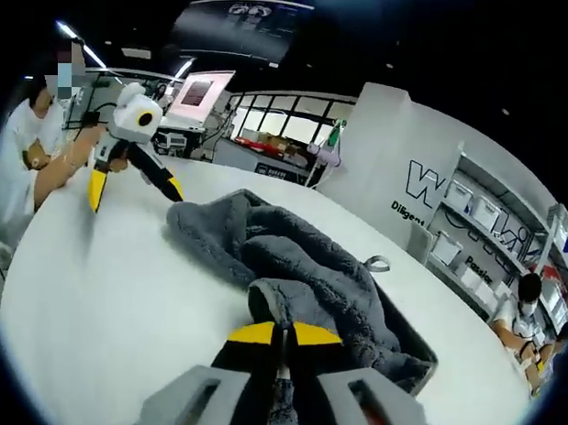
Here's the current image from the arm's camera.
Prompt: What distance separates the white lettered partition near (x=420, y=178) from the point at (x=154, y=219)?
A) 267.4 centimetres
B) 130.0 centimetres
C) 63.2 centimetres
Response: A)

Prompt: What distance separates the towel near (x=301, y=259) from the point at (x=143, y=99)?
A) 30.8 centimetres
B) 97.0 centimetres
C) 54.7 centimetres
D) 172.1 centimetres
Response: A)

Prompt: What distance separates the point at (x=361, y=303) from the point at (x=431, y=288)?
A) 39.0 centimetres
B) 125.1 centimetres
C) 57.5 centimetres
D) 84.8 centimetres
Response: C)

Prompt: What distance separates the point at (x=276, y=103) from the point at (x=157, y=254)?
A) 541.4 centimetres
B) 375.6 centimetres
Response: A)

Prompt: How far back from the lens is the towel near (x=301, y=259)?
A) 20.1 centimetres
B) 31.2 centimetres
Response: A)

Prompt: How far does the camera sit from the white lettered partition near (x=420, y=178)?
A) 201.0 centimetres
B) 112.7 centimetres
Response: A)

Prompt: What distance is the point at (x=143, y=99) from the camera at?
A) 18.5 centimetres
B) 10.4 centimetres
Response: A)

Prompt: Compute the depth of the point at (x=361, y=303) in camera coordinates.
A) 8.1 centimetres
B) 4.2 centimetres
C) 29.9 centimetres
D) 15.6 centimetres
Response: D)

